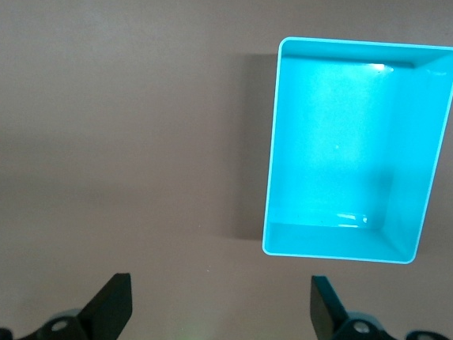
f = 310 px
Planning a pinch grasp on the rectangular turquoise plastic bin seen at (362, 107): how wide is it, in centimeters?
24.9
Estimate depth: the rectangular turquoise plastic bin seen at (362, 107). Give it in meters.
0.514
